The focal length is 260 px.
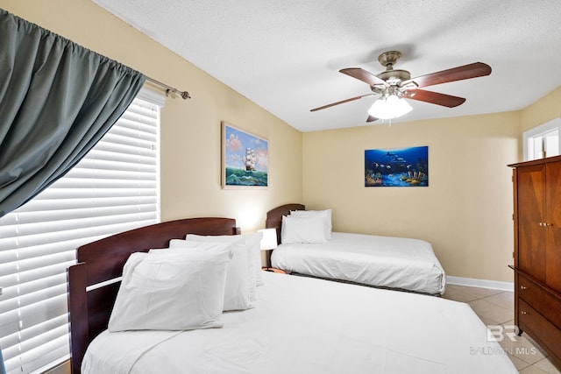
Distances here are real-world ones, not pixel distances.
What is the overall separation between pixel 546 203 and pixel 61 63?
132 inches

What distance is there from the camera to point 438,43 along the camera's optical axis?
1.87 metres

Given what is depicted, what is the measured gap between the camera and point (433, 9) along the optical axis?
1521mm

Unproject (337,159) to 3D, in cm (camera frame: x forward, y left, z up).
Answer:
(439, -97, 46)

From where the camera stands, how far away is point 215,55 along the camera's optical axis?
2.05m

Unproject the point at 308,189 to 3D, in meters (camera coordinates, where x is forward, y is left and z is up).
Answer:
(4.60, -0.49, -0.05)

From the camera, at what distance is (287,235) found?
346cm

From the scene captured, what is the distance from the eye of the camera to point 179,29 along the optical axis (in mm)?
1729

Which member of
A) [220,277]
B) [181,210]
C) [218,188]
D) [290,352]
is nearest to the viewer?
[290,352]

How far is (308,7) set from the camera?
1.52 meters

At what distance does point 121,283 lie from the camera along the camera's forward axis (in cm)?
148

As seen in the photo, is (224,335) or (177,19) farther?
(177,19)

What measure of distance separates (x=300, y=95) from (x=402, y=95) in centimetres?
112

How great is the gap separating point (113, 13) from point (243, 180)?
1.72 m

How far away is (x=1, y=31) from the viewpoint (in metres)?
1.04

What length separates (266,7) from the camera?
152 cm

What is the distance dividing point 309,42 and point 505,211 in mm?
3539

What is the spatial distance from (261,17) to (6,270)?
1866 millimetres

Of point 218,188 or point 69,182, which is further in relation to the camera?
point 218,188

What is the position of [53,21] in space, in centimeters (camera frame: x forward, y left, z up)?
(131, 114, 83)

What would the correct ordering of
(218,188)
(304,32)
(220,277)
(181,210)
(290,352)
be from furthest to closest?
(218,188) > (181,210) > (304,32) > (220,277) > (290,352)

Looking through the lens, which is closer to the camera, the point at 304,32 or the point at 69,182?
the point at 69,182

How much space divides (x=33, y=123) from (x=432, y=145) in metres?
4.27
